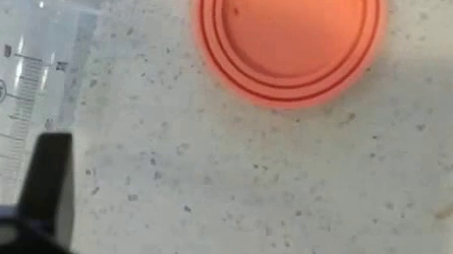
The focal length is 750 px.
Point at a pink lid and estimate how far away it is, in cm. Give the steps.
Position in the image: (289, 9)
Opposite edges: (193, 15), (386, 5)
Apparent size = √((386 - 193)² + (15 - 5)²) = 193 px
Real size ≈ 9.1 cm
Distance = focal length · real size / apparent size = 750 · 9.1 / 193 = 35.4 cm
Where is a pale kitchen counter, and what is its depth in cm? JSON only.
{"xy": [189, 225], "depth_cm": 36.6}
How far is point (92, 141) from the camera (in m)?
0.354
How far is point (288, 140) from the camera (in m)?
0.365
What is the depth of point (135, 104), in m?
0.353
